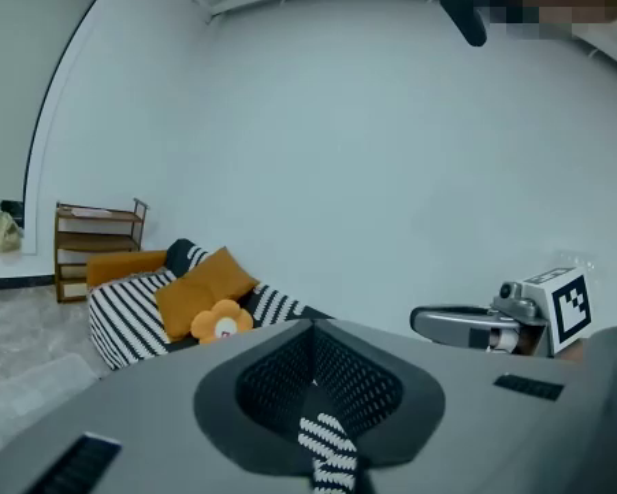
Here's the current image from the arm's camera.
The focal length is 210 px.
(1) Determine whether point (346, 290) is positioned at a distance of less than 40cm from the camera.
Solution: Nope
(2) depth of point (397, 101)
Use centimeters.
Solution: 84cm
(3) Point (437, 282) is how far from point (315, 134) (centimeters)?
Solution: 97cm
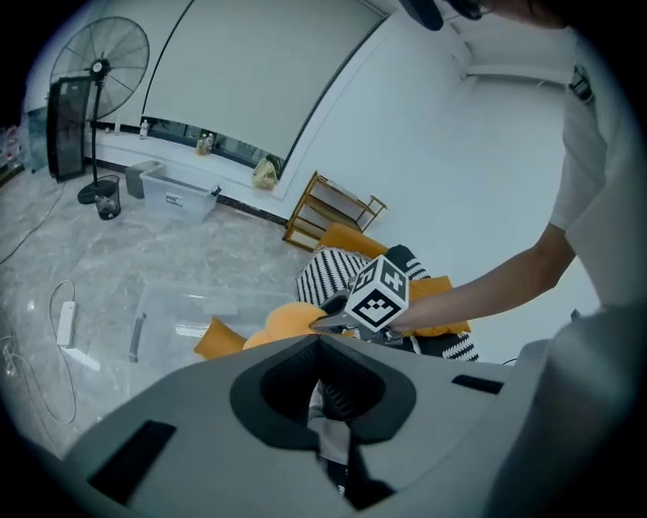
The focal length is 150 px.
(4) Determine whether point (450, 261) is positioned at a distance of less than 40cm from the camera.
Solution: Nope
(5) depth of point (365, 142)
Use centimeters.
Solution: 119cm
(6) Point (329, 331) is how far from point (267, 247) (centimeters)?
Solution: 116cm
